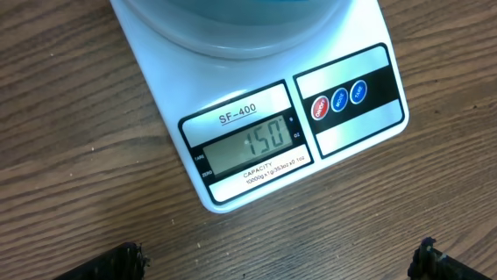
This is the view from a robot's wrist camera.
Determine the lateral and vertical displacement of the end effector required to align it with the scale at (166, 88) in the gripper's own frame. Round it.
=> It's 6 centimeters left and 4 centimeters up in the gripper's frame.
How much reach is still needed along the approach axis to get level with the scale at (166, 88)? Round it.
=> Close to 9 centimeters.
